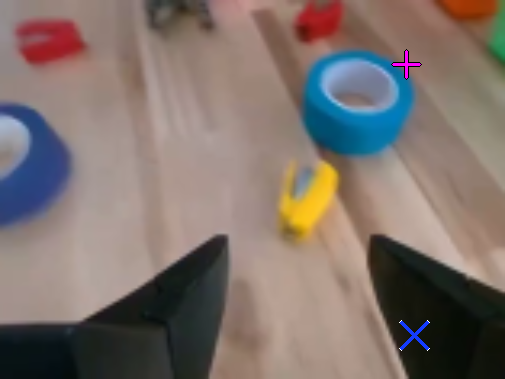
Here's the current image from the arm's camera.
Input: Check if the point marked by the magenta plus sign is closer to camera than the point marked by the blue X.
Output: No.
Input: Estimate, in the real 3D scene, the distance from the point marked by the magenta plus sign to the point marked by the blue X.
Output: 0.212 metres
